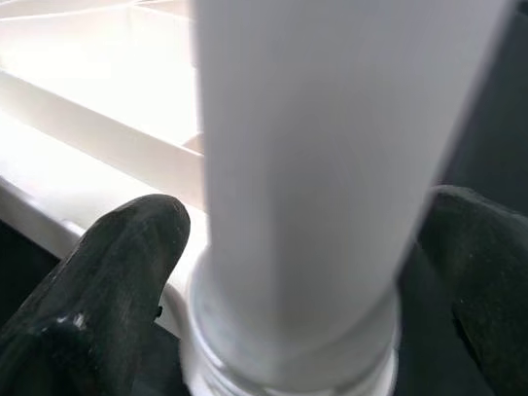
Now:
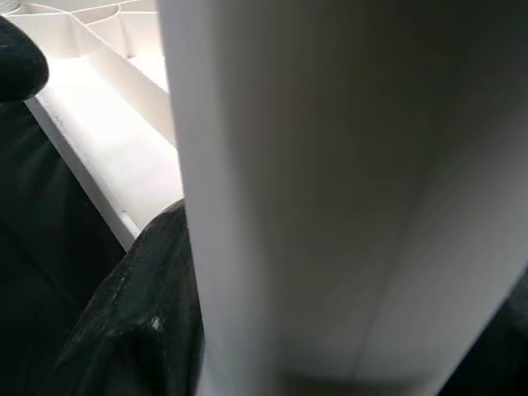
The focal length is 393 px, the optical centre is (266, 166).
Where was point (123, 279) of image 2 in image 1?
on the gripper
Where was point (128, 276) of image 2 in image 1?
on the gripper
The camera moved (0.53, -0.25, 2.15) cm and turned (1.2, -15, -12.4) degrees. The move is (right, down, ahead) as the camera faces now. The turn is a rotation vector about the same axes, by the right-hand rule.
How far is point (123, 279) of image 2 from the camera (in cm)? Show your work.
Same point in image 1: it moves with the camera, so can't triangulate
Depth by eye ≈ 6.1 cm
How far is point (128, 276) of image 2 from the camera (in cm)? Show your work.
Same point in image 1: it moves with the camera, so can't triangulate
Depth by eye ≈ 6.2 cm
